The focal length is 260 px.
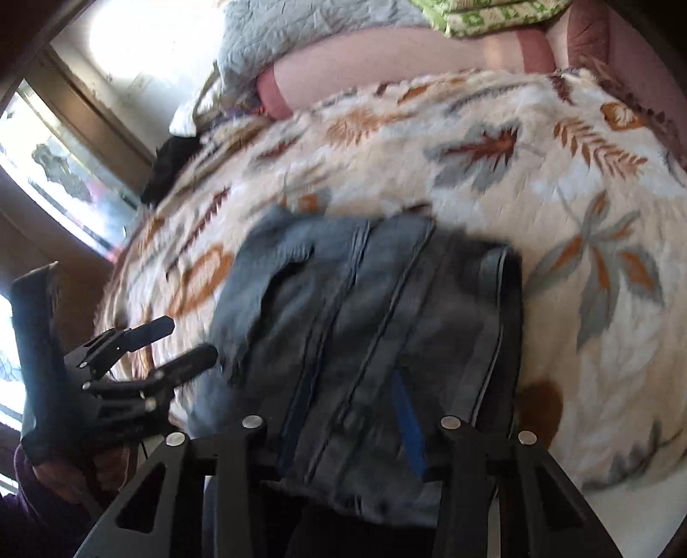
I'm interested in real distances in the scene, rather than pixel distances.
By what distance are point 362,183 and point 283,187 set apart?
0.442 ft

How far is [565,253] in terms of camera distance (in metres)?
0.151

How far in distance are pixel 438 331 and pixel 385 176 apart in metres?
0.215

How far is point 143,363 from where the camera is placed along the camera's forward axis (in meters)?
0.314

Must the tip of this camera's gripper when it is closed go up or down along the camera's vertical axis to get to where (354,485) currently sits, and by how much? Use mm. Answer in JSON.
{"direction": "down", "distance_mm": 62}

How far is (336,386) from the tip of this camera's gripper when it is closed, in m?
0.015

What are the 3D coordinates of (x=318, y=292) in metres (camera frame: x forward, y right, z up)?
(0.158, -0.018, 0.006)

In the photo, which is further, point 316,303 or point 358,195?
point 358,195

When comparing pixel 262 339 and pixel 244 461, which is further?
pixel 262 339

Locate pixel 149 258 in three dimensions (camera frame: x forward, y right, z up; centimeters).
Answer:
(47.5, -46.0, 10.0)

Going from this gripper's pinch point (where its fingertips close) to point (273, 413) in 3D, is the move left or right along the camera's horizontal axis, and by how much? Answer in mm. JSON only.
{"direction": "left", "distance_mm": 26}

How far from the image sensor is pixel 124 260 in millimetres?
574

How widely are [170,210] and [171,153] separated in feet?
1.177

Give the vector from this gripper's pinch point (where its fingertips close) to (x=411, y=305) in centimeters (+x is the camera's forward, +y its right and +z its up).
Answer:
(0.8, 3.2, 3.5)

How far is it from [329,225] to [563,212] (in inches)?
8.13

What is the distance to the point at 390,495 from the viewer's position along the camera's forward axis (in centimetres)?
10.9

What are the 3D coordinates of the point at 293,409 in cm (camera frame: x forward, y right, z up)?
(8.3, -1.9, -3.7)

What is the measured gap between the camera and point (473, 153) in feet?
0.785

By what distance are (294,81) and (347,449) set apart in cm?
76.7

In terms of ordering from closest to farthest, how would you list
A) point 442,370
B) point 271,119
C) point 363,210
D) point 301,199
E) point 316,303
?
1. point 442,370
2. point 316,303
3. point 363,210
4. point 301,199
5. point 271,119

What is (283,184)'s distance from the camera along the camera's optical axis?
35.9 cm

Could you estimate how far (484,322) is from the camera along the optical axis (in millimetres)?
132

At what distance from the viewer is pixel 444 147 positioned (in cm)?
26.3

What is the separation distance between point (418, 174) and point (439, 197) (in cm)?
4.6

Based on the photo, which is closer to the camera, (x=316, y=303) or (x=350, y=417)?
(x=350, y=417)

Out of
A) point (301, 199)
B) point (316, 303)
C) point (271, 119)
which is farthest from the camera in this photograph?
point (271, 119)

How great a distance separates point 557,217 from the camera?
166 mm
